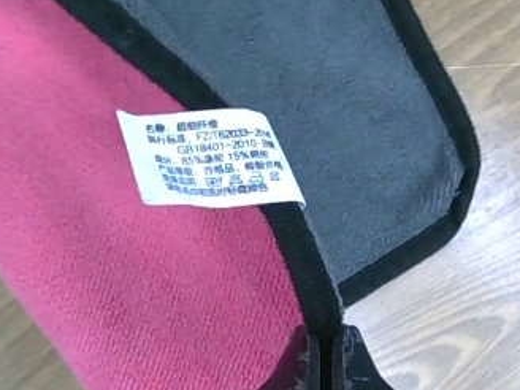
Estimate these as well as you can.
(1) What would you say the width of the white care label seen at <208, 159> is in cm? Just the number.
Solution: 2.1
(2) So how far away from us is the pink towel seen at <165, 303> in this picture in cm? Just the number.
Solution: 19.1
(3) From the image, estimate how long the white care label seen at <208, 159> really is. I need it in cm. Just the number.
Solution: 3.5
